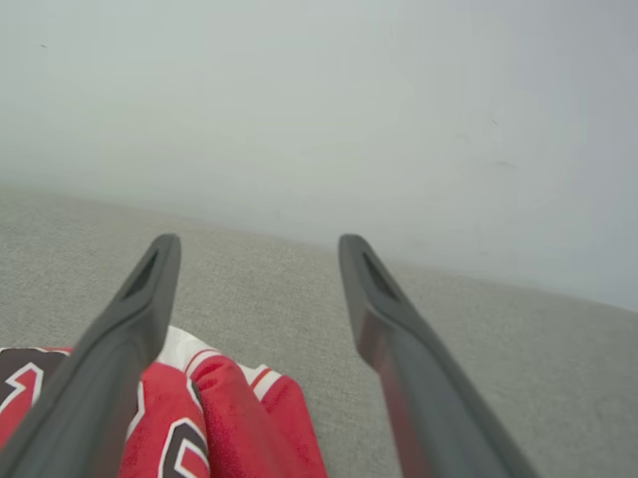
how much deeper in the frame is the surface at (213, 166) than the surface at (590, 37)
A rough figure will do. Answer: Roughly 6 inches farther from the camera.
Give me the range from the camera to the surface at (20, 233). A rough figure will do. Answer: 15 inches.
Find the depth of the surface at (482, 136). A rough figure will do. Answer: 20 inches, roughly.
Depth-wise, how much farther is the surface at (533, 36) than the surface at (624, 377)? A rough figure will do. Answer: Close to 4 inches.
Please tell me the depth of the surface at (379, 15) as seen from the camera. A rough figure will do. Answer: About 18 inches.
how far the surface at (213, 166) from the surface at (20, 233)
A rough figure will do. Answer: Just about 11 inches.
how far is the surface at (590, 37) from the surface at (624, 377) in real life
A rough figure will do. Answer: They're about 13 inches apart.
